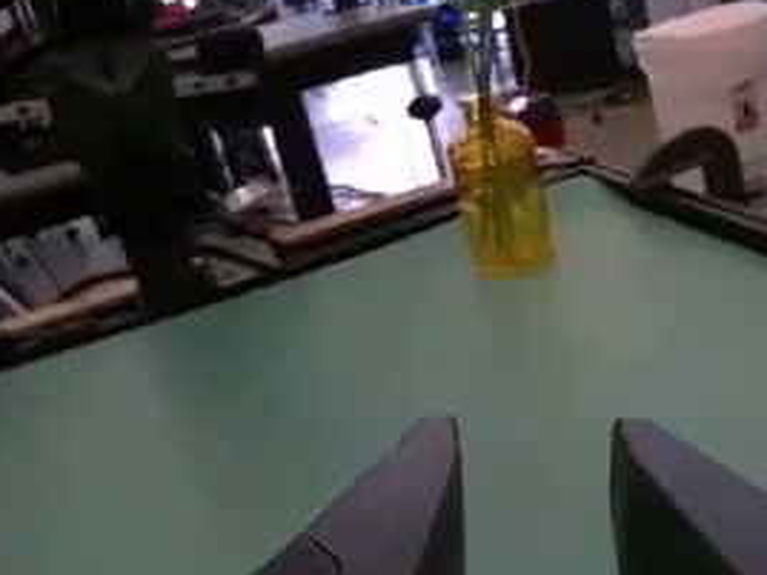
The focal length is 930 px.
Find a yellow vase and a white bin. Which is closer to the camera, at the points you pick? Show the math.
Yellow vase: at (493, 150), depth ≈ 65.5 cm
White bin: at (711, 50), depth ≈ 292.4 cm
Compare the depths: 65.5 < 292.4
Closer: yellow vase
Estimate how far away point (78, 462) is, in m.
0.549
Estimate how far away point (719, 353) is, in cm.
49.7
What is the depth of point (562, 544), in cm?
38.0
